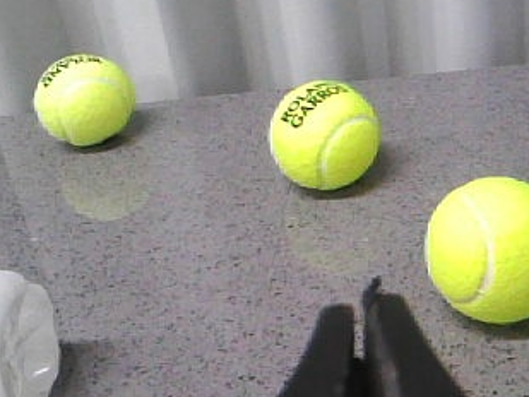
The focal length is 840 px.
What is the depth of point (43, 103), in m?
0.600
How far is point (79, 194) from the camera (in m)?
0.563
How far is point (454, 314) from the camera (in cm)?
40.4
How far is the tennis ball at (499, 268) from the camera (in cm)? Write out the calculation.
Real size ≈ 6.5 cm
Edges: (499, 177), (499, 322)
Apparent size = 322 − 177 = 145 px
Depth = focal length × real size / apparent size = 840 × 6.5 / 145 = 37.7 cm
